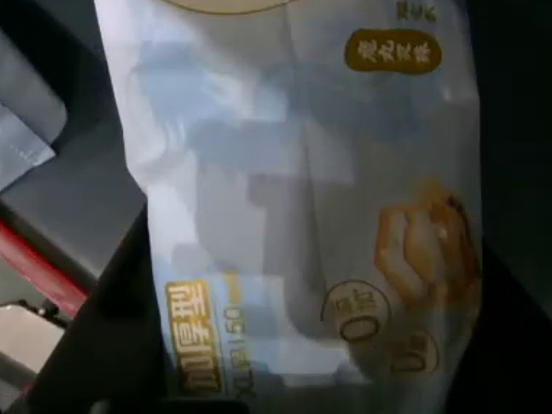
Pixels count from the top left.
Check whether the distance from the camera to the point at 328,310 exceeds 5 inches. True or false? False.
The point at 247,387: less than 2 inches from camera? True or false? False.
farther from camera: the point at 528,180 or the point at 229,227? Of the point at 528,180 and the point at 229,227, the one sitting further away is the point at 528,180.
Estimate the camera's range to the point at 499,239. The camera depth at the point at 499,239 is 11.2 inches.
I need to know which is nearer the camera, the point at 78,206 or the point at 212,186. Comparing how far the point at 78,206 and the point at 212,186 are from the camera, the nearer is the point at 212,186.
